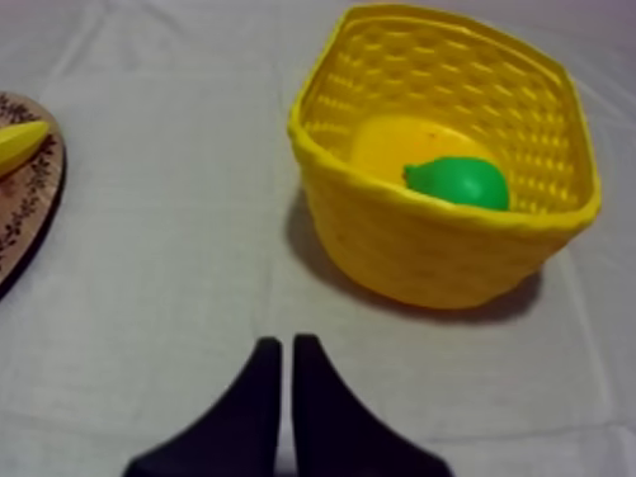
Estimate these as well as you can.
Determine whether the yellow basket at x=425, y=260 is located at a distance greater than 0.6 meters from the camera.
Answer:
no
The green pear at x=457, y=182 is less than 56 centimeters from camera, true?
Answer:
yes
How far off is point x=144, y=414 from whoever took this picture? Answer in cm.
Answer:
~24.6 centimeters
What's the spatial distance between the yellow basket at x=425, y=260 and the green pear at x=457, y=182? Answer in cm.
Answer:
~7.2 centimeters
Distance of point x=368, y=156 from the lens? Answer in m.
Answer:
~0.386 meters
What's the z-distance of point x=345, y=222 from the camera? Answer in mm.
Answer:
~260 millimeters
